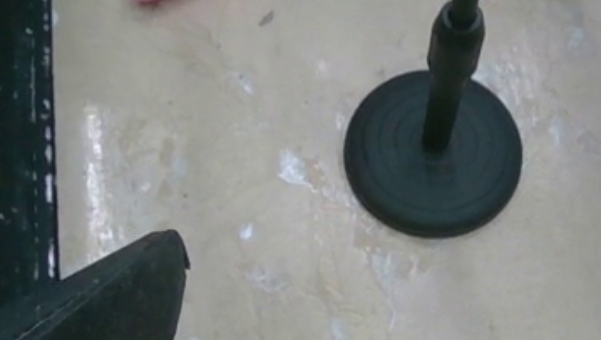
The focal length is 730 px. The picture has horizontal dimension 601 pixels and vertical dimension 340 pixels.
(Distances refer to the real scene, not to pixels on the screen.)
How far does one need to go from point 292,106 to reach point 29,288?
0.610 feet

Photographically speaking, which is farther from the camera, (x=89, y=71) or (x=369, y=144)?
(x=89, y=71)

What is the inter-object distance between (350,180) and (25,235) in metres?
0.191

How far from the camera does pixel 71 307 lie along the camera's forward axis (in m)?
0.106

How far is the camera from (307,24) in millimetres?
494

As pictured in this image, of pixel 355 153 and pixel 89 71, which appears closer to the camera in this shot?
pixel 355 153

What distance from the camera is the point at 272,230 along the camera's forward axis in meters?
0.439

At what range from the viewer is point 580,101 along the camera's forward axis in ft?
1.500

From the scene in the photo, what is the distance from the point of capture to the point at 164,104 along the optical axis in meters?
0.477

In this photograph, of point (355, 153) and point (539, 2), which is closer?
point (355, 153)

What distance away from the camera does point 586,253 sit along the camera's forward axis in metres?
0.417

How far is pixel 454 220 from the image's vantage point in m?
0.421

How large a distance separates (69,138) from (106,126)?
0.023m

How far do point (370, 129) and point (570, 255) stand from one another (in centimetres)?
14.2

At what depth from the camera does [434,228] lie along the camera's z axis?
0.422 m

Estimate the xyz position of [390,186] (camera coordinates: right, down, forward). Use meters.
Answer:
(0.055, 0.010, 0.431)

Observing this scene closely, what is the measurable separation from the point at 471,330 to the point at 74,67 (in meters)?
0.302

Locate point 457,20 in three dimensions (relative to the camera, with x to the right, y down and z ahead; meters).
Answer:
(0.069, -0.065, 0.312)

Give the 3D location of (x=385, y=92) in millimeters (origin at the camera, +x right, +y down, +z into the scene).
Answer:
(55, -49, 456)

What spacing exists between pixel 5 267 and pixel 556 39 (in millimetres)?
371

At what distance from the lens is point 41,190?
0.458m
